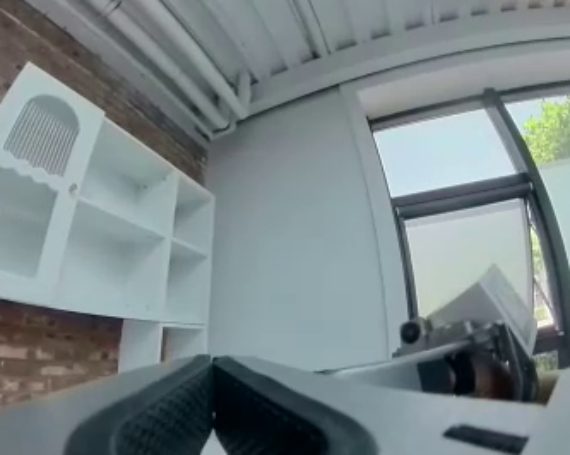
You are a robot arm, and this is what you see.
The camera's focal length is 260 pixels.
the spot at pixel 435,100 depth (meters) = 1.73
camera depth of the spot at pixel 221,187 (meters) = 1.73
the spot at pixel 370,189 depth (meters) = 1.40
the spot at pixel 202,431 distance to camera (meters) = 0.09
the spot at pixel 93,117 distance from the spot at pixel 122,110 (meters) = 0.63
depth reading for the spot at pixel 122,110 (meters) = 1.14
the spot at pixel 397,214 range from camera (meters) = 1.56
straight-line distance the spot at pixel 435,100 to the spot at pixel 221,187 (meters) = 1.65
